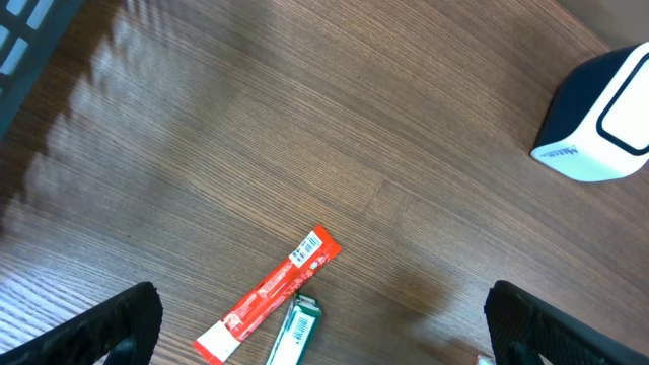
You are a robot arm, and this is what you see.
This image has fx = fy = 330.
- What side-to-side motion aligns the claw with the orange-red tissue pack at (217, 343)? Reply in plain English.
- Roughly 9.7 centimeters left for the orange-red tissue pack at (217, 343).
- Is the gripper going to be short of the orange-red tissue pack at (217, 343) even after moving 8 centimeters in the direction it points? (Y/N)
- Y
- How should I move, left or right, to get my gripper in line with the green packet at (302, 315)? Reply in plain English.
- Left, no doubt.
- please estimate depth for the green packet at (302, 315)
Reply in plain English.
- Around 28.1 centimeters.
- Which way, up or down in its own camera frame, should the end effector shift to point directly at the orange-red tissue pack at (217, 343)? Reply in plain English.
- Needs to go down.
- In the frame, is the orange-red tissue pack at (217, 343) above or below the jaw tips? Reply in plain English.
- In the frame, the orange-red tissue pack at (217, 343) is below the jaw tips.
